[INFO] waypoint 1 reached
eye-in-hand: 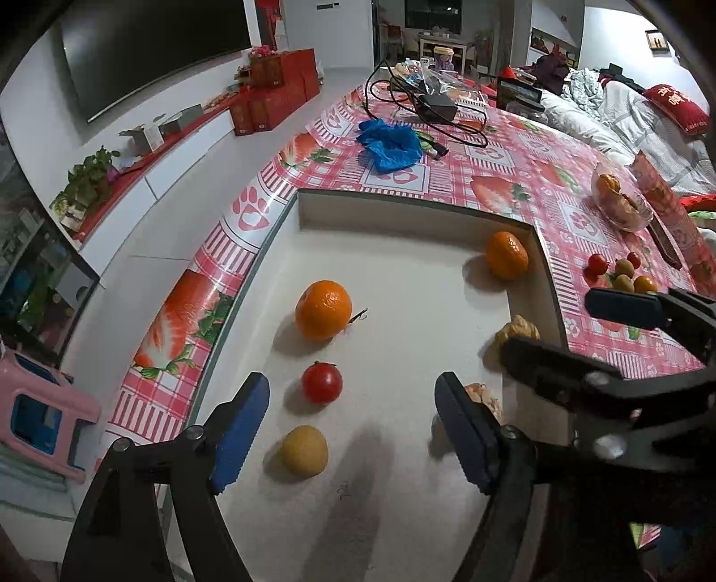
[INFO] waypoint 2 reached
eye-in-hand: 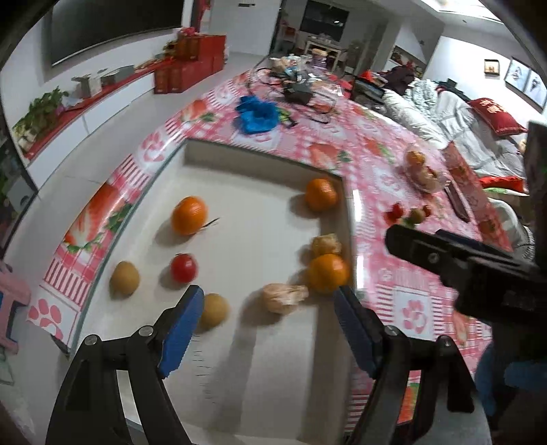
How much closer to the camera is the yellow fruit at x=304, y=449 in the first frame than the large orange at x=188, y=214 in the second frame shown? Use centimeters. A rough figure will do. 5
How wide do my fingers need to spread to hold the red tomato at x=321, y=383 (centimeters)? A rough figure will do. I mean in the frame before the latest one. 2
